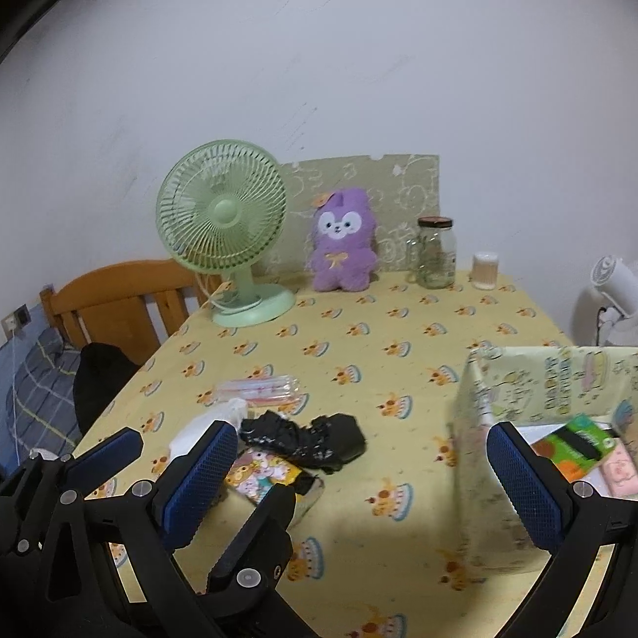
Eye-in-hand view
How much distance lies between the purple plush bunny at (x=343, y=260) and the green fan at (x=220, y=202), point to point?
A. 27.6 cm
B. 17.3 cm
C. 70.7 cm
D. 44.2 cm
A. 27.6 cm
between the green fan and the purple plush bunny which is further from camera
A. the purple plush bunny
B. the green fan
A. the purple plush bunny
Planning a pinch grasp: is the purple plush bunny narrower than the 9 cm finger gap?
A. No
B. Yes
A. No
